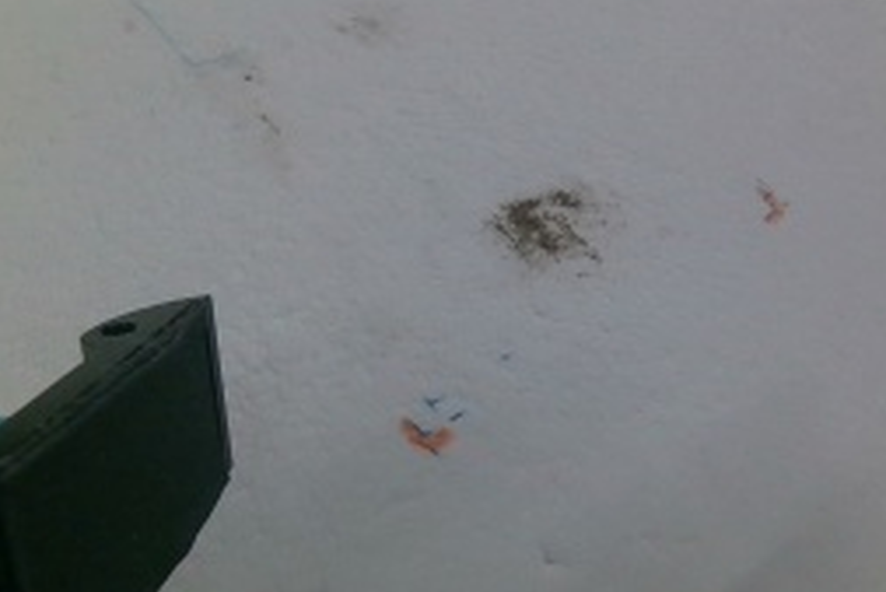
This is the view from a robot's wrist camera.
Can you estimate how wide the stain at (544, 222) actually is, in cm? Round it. 2cm
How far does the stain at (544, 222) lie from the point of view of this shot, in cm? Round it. 16cm
